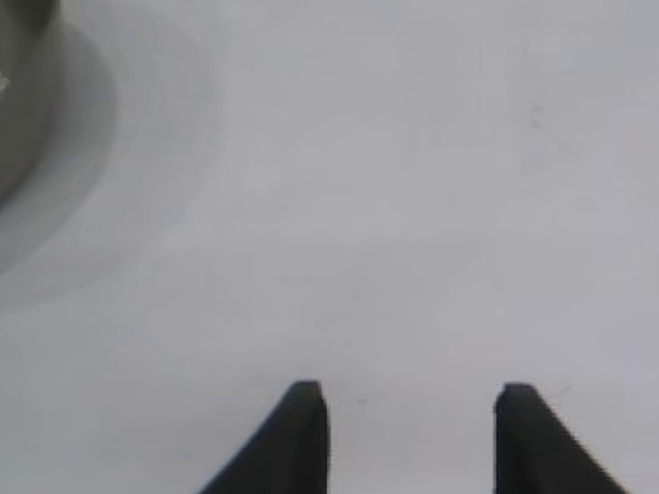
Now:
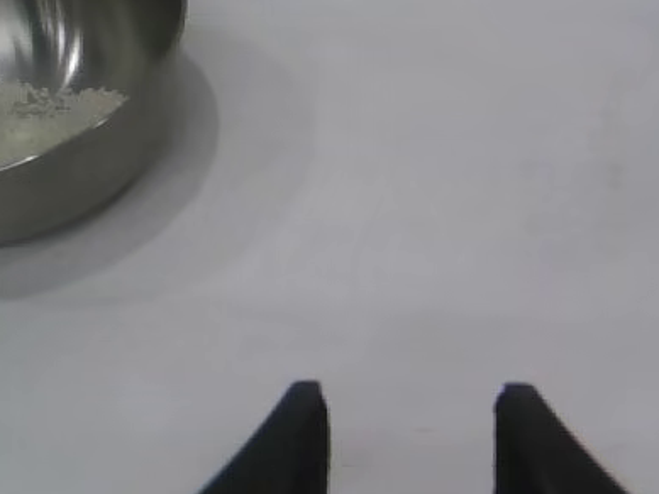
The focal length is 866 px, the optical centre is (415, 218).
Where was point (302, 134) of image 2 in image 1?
[206, 98]
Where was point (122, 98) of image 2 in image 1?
[6, 82]
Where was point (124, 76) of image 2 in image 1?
[5, 57]
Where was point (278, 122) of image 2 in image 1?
[180, 88]
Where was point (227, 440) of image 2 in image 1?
[169, 426]
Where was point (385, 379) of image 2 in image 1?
[324, 342]
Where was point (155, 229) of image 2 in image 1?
[61, 216]
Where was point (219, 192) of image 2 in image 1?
[126, 169]
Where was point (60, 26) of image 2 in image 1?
out of view
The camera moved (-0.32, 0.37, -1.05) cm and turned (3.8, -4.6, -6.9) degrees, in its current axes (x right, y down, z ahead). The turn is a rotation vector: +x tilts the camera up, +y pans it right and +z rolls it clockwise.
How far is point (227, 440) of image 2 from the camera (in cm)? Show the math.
Match in image 1: (169, 426)
Lens distortion: small
Corrected for the turn = (169, 426) rotated by (-3.8, 4.6, 6.9) degrees = (213, 456)
Parallax in y = 456 − 440 = 16 px
Pixels from centre = 456 − 218 = 238 px
Depth = (focal length × move down − pixels from centre × move ahead) ÷ parallax = (866 × 0.37 − 238 × (-1.05)) ÷ 16 = (320.42 − (-249.9)) ÷ 16 = 570.32 ÷ 16 = 35.6 cm
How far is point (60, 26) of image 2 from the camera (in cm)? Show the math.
Match in image 1: out of view, so can't triangulate
Estimated depth ≈ 48.6 cm
